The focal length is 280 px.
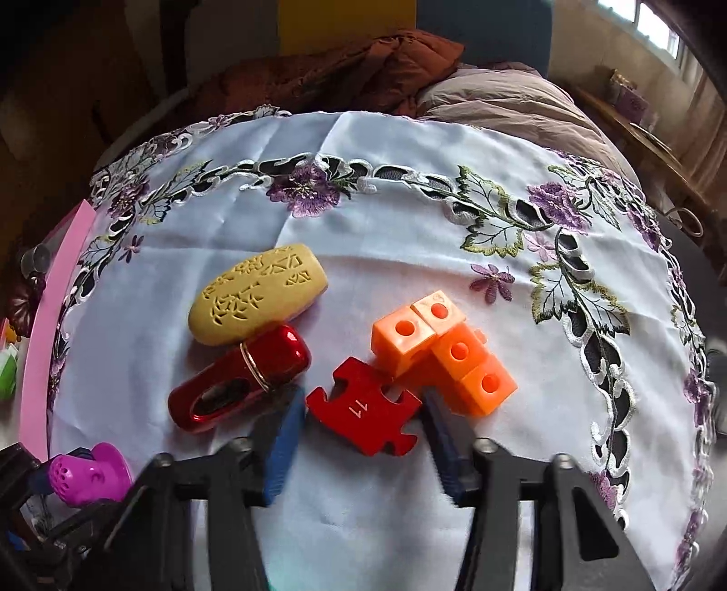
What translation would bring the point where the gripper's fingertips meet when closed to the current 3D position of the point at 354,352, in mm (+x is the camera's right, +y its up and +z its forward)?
(-5, 20, 5)

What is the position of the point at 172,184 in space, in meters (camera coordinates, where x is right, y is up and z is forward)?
(-0.188, 0.132, 0.206)

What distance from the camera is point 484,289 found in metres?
0.15

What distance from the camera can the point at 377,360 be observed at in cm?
13.1

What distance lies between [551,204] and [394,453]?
22.3cm

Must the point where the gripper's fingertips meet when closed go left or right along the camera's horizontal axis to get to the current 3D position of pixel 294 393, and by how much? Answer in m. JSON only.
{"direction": "left", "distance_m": 0.028}

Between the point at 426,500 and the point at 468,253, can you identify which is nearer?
the point at 426,500

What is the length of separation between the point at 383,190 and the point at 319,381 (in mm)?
137

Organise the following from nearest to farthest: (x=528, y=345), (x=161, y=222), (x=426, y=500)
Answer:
1. (x=426, y=500)
2. (x=528, y=345)
3. (x=161, y=222)

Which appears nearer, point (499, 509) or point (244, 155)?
point (499, 509)

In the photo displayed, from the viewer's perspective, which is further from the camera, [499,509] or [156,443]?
[156,443]

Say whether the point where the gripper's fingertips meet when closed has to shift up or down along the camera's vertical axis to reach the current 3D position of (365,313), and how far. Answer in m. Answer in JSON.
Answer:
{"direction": "up", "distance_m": 0.038}

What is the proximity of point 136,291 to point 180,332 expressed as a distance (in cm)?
6.3

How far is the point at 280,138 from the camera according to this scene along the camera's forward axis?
22.7 centimetres

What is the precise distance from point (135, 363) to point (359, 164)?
21.5 cm

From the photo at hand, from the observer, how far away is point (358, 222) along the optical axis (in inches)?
6.73

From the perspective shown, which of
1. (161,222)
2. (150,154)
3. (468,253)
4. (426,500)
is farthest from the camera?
(150,154)

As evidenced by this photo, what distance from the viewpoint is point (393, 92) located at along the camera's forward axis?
0.36 m

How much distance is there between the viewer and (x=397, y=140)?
218mm

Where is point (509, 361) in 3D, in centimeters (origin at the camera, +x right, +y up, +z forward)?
(7.7, -2.3, 13.0)

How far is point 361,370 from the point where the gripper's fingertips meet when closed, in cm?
1.9

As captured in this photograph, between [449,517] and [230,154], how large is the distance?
32.7 cm

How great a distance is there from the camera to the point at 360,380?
0.377 ft

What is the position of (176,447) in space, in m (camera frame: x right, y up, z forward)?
(-0.095, -0.067, 0.109)

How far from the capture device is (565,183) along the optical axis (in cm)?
19.6

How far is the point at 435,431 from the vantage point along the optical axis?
3.50 inches

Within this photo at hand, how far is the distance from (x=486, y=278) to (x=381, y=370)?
0.09m
